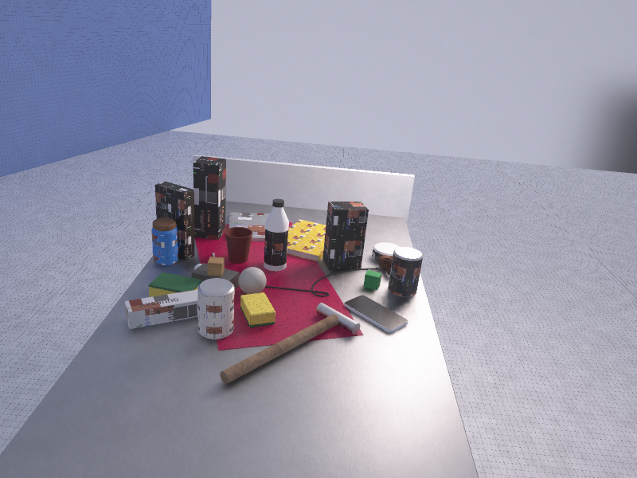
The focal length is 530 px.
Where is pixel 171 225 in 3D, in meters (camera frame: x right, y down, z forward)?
(-0.373, -0.033, 1.350)

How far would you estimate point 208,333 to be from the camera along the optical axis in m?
1.10

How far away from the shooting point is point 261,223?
1.67 m

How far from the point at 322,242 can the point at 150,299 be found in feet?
1.86

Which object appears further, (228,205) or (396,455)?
(228,205)

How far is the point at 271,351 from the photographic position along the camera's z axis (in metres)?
1.05

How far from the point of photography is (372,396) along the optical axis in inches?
38.92

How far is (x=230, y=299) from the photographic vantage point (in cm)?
108.4

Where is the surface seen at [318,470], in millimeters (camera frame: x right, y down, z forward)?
(1, 358, 822)

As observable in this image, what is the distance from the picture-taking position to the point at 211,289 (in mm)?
1076

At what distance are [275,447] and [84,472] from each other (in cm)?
28.4

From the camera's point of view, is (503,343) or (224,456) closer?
(224,456)

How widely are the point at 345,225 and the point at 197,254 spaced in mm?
419

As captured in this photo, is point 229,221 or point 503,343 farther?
point 503,343

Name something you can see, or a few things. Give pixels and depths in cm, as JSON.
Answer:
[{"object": "phone", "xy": [376, 313], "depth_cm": 124.0}, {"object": "cube", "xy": [215, 266], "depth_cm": 126.2}, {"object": "block", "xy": [372, 280], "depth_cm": 135.7}, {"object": "bolt", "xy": [385, 263], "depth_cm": 145.0}]

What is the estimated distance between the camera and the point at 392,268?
1.33 metres

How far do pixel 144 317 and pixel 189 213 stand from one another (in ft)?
1.16

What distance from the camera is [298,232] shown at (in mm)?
1614
